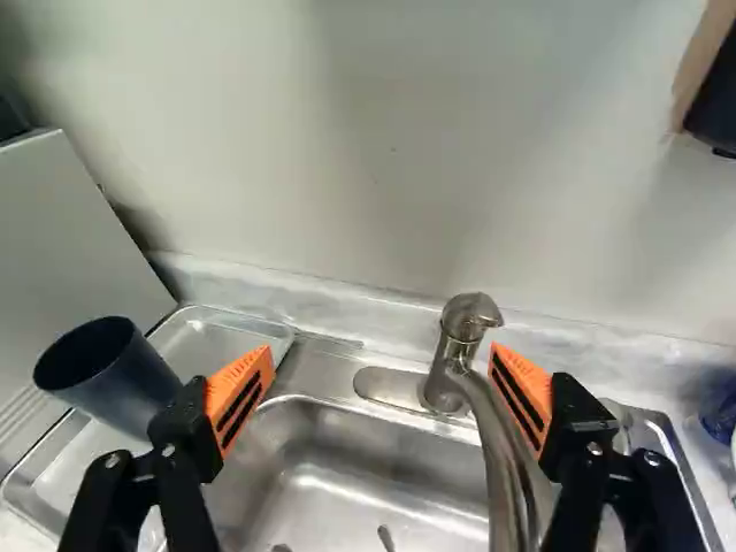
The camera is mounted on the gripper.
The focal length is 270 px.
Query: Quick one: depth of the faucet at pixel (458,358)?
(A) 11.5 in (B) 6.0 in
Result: A
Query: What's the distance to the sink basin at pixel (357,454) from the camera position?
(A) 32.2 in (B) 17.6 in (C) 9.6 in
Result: B
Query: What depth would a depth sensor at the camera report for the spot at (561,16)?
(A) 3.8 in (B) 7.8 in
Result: B
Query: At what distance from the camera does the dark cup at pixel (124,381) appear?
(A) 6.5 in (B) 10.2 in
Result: B
